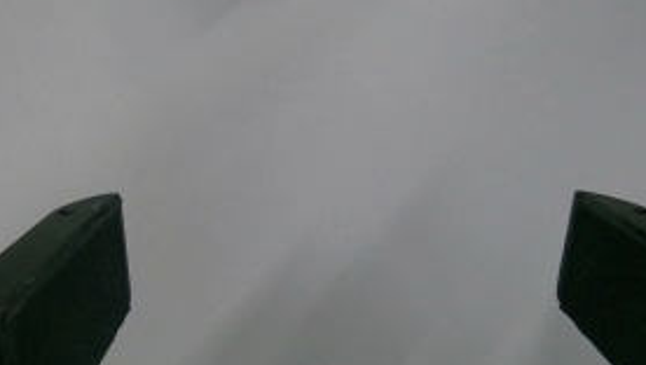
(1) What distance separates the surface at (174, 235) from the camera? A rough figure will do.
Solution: Roughly 15 cm from the viewpoint.
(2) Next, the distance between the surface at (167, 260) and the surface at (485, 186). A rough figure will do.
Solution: ~10 cm
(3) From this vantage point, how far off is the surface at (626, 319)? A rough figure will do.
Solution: Roughly 8 cm from the viewpoint.
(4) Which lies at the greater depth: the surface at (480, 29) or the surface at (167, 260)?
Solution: The surface at (480, 29) is further.
